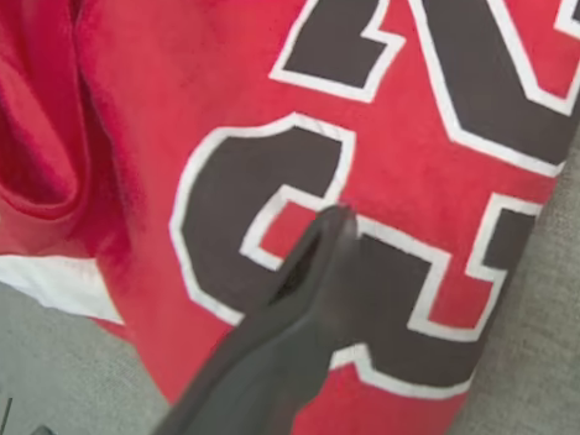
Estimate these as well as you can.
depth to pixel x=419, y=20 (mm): 114
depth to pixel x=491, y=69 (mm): 106
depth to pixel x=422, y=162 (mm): 111
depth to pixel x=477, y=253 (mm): 111
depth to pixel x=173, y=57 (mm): 147
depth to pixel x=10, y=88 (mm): 163
